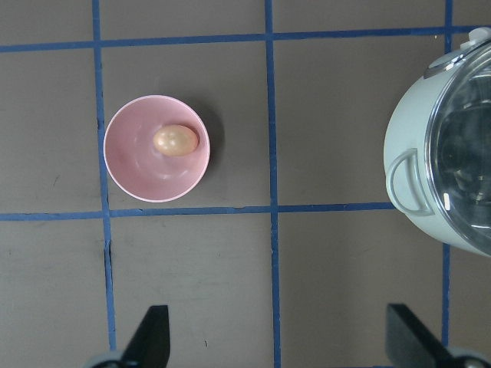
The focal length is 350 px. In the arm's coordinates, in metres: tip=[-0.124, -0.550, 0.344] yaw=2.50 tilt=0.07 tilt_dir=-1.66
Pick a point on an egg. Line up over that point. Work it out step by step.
Egg: pixel (173, 139)
Where the gripper would land: (265, 214)
Offset right in the image: about -0.120 m
Offset up in the image: about 0.102 m
Image right, in the arm's axes = (cos(yaw), sin(yaw)) = (cos(2.50), sin(2.50)) = (-0.801, 0.598)
Image up, in the arm's axes = (-sin(yaw), cos(yaw)) = (-0.598, -0.801)
Move = offset right * image right + offset up * image up = -0.120 * (-0.801, 0.598) + 0.102 * (-0.598, -0.801) = (0.035, -0.153) m
New position = tip + move = (-0.124, -0.550) + (0.035, -0.153) = (-0.089, -0.703) m
Distance to move = sqrt(0.035^2 + (-0.153)^2) = 0.157 m
Lined up to begin with (within 0.02 m)? 0.157 >= 0.02, so no
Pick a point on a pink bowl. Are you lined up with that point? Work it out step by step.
Pink bowl: pixel (152, 176)
Where the gripper would land: (265, 214)
Offset right in the image: about -0.158 m
Offset up in the image: about 0.054 m
Image right, in the arm's axes = (cos(yaw), sin(yaw)) = (cos(2.50), sin(2.50)) = (-0.801, 0.598)
Image up, in the arm's axes = (-sin(yaw), cos(yaw)) = (-0.598, -0.801)
Move = offset right * image right + offset up * image up = -0.158 * (-0.801, 0.598) + 0.054 * (-0.598, -0.801) = (0.094, -0.138) m
New position = tip + move = (-0.124, -0.550) + (0.094, -0.138) = (-0.030, -0.688) m
Distance to move = sqrt(0.094^2 + (-0.138)^2) = 0.167 m
Lined up (within 0.02 m)? 0.167 >= 0.02, so no
